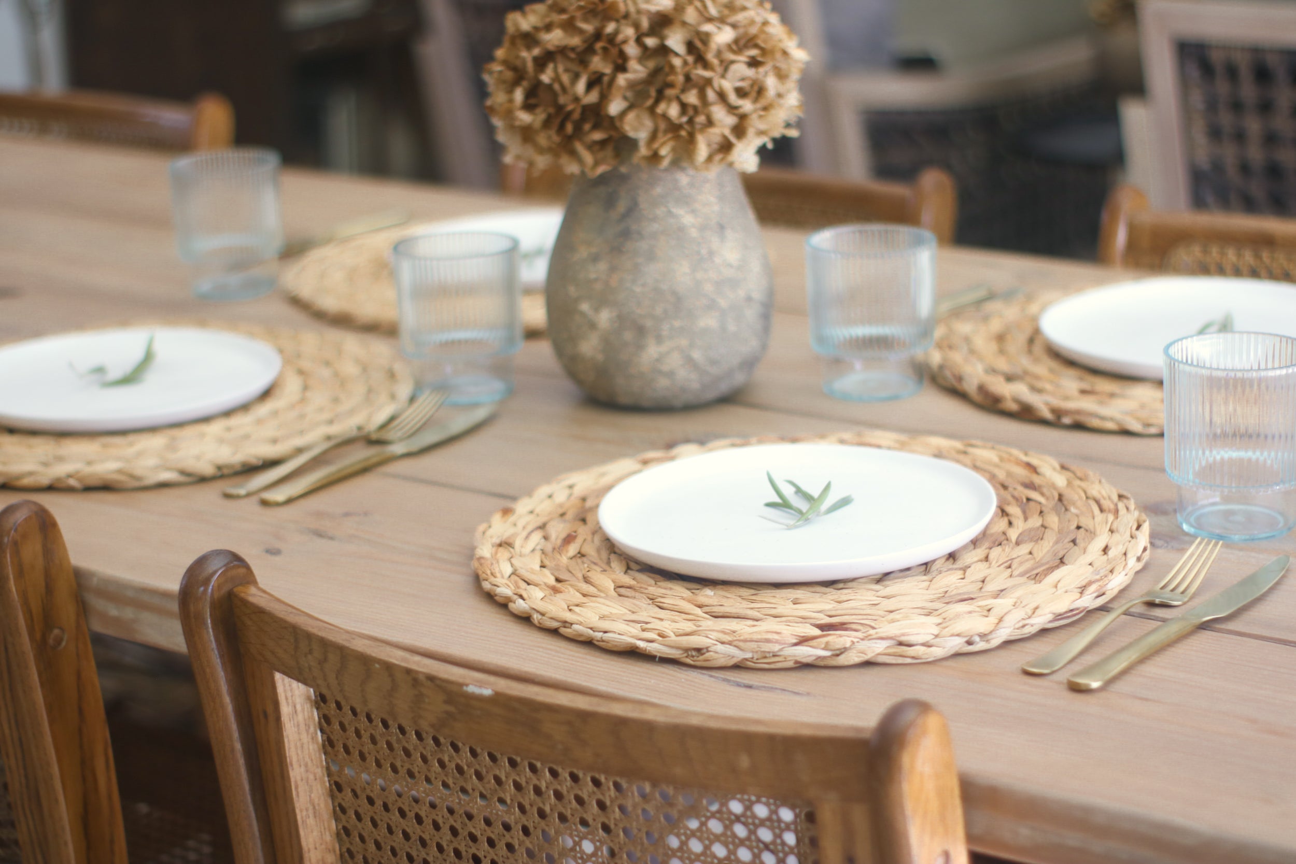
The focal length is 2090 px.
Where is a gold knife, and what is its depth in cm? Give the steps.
Position in the image: (380, 456)
Opposite edges: (261, 500), (496, 405)
Size in the image = √((496 − 261)² + (500 − 405)²) = 253 px
Real size ≈ 16.1 cm
Distance from the camera = focal length × real size ÷ size in the image = 2090 × 16.1 ÷ 253 = 133.0 cm
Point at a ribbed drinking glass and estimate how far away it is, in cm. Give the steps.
Position in the image: (460, 312)
Opposite edges: (449, 234), (473, 403)
Size in the image = √((473 − 449)² + (403 − 234)²) = 171 px
Real size ≈ 11.6 cm
Distance from the camera = focal length × real size ÷ size in the image = 2090 × 11.6 ÷ 171 = 141.8 cm
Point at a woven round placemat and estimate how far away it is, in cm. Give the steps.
Position in the image: (836, 618)
Opposite edges: (483, 587), (1147, 551)
Size in the image = √((1147 − 483)² + (587 − 551)²) = 665 px
Real size ≈ 35.2 cm
Distance from the camera = focal length × real size ÷ size in the image = 2090 × 35.2 ÷ 665 = 110.6 cm
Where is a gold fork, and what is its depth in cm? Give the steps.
Position in the image: (376, 437)
Opposite edges: (226, 496), (444, 400)
Size in the image = √((444 − 226)² + (496 − 400)²) = 238 px
Real size ≈ 15.4 cm
Distance from the camera = focal length × real size ÷ size in the image = 2090 × 15.4 ÷ 238 = 135.2 cm
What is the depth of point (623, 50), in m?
1.254
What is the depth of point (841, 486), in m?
1.202
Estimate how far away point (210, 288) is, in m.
1.668
